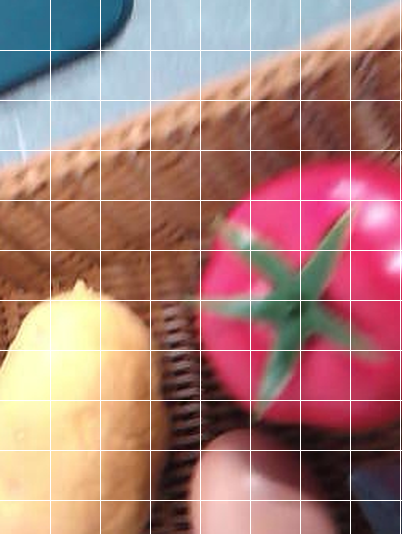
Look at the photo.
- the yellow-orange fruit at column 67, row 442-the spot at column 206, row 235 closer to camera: The yellow-orange fruit at column 67, row 442.
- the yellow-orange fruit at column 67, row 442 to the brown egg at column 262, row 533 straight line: 7 centimeters.
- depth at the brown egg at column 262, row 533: 23 centimeters.
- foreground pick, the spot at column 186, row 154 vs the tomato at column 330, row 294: The tomato at column 330, row 294.
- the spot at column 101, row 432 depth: 24 centimeters.
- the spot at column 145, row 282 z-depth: 30 centimeters.
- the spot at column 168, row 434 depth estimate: 26 centimeters.
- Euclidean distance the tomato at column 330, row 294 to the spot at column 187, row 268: 10 centimeters.
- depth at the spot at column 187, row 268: 29 centimeters.
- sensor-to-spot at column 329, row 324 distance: 20 centimeters.
